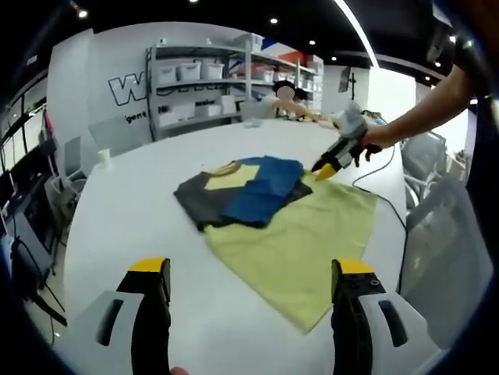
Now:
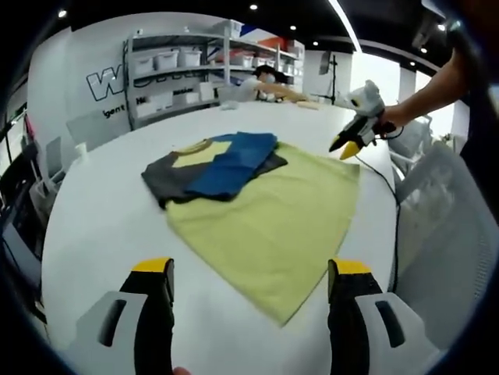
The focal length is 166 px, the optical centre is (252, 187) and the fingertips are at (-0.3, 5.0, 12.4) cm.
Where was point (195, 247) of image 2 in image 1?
[234, 269]
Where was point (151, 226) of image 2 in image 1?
[188, 246]
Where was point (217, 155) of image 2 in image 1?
[248, 181]
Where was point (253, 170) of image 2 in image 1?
[282, 199]
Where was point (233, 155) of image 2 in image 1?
[263, 181]
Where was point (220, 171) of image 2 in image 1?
[252, 197]
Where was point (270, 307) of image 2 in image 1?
[298, 318]
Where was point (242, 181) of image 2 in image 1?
[274, 209]
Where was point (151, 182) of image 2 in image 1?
[186, 203]
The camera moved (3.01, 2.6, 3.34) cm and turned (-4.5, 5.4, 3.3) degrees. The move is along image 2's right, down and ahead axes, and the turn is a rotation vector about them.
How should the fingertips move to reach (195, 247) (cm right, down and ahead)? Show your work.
Match in image 1: (234, 269)
Lens distortion: too large to triangulate
Estimated depth ≈ 18.3 cm
Right of the camera ≈ -6.9 cm
Down from the camera ≈ 7.3 cm
Offset = (right, down, depth) − fingertips = (-6.9, 7.3, 18.3) − (-0.3, 5.0, 12.4) = (-6.6, 2.3, 5.9) cm
Would the fingertips close on that exact spot? no
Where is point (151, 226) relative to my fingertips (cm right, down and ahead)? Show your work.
Match in image 1: (188, 246)
Lens distortion: too large to triangulate
Estimated depth ≈ 20.7 cm
Right of the camera ≈ -14.9 cm
Down from the camera ≈ 5.7 cm
Offset = (right, down, depth) − fingertips = (-14.9, 5.7, 20.7) − (-0.3, 5.0, 12.4) = (-14.6, 0.7, 8.3) cm
Would the fingertips close on that exact spot? no
